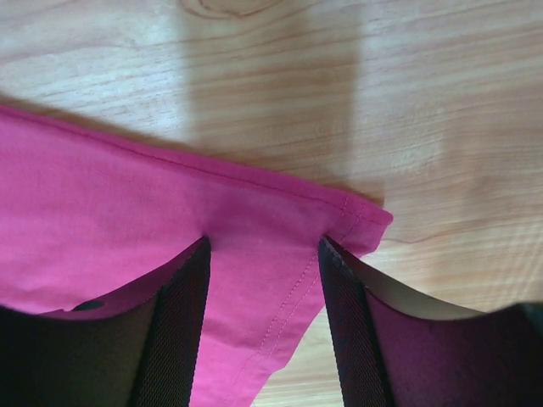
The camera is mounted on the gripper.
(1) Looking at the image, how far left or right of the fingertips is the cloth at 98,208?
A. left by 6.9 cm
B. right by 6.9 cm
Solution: A
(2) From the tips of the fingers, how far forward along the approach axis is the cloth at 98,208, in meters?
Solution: 0.005 m
